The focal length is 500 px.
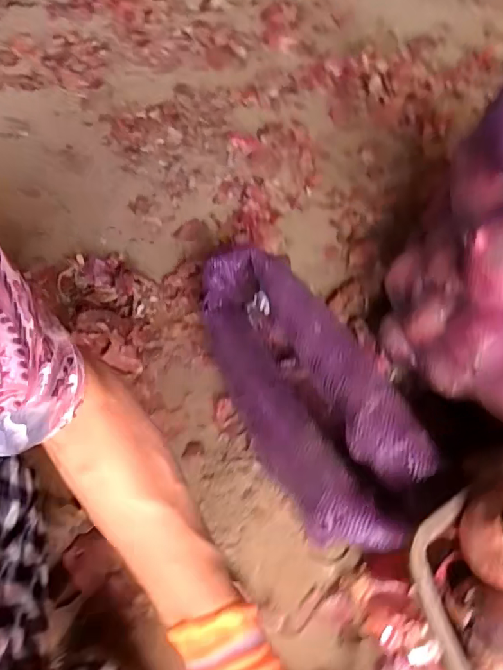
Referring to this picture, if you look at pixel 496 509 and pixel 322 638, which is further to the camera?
pixel 322 638

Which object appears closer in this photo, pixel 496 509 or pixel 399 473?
pixel 496 509

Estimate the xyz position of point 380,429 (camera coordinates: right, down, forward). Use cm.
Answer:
(14.5, 11.2, 56.0)

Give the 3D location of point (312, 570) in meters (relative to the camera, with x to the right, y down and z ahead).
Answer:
(0.072, 0.282, 0.554)

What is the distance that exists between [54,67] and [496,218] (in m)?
1.232

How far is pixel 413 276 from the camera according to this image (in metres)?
0.658

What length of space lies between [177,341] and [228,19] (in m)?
1.225

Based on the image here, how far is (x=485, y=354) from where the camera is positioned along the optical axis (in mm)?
570

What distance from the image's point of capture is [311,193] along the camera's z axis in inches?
40.06

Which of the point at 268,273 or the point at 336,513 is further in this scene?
the point at 268,273

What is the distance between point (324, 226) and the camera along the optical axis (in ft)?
3.168

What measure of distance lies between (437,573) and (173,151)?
951 mm

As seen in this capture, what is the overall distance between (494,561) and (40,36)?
178.9 centimetres

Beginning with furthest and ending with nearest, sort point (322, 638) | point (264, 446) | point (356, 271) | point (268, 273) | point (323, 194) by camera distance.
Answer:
point (323, 194) > point (356, 271) > point (268, 273) > point (264, 446) > point (322, 638)

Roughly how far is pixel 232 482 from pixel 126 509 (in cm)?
35.3

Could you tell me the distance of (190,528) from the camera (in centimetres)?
28.8

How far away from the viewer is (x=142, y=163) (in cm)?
108.2

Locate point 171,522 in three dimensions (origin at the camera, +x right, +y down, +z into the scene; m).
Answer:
(-0.049, 0.116, 0.286)

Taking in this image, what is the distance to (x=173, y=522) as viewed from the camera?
0.286 meters

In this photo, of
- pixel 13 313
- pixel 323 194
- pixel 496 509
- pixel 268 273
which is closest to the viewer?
pixel 13 313

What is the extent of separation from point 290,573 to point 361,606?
0.283ft

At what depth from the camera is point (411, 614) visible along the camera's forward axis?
1.642 ft

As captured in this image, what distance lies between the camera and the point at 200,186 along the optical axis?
3.405 feet
